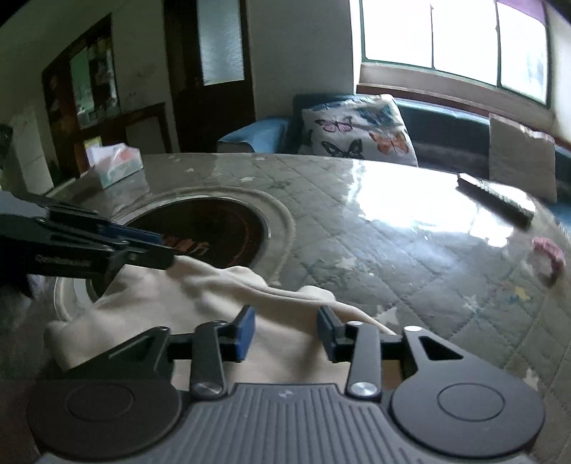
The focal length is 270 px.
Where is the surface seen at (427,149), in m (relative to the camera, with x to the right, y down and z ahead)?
(0.936, -0.652, 1.476)

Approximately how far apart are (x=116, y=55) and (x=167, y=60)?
2.645 feet

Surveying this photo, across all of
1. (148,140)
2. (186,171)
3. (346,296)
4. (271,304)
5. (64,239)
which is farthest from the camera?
(148,140)

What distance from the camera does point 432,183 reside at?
40.7cm

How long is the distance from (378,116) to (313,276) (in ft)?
4.77

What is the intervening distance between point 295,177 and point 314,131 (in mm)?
1132

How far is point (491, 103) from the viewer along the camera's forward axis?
62.31 inches

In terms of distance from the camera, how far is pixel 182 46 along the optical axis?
1.84m

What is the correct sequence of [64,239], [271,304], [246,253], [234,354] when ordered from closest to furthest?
1. [234,354]
2. [64,239]
3. [271,304]
4. [246,253]

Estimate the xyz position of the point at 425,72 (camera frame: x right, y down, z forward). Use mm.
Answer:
(1236, -1542, 1715)

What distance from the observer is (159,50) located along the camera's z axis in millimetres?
1757

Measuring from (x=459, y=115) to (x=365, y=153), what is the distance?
795mm

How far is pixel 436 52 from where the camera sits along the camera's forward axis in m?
1.64

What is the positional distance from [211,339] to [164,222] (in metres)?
0.31

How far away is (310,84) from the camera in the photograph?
5.405 ft

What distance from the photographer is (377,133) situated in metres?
1.32

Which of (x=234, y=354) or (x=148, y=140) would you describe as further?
(x=148, y=140)

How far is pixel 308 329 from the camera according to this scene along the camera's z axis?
160mm

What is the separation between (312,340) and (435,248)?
194mm

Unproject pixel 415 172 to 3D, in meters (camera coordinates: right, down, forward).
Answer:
(0.248, -0.145, 0.449)

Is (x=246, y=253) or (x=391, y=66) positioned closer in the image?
(x=246, y=253)

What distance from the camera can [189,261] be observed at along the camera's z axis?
22.6cm

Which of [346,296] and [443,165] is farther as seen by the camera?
[443,165]
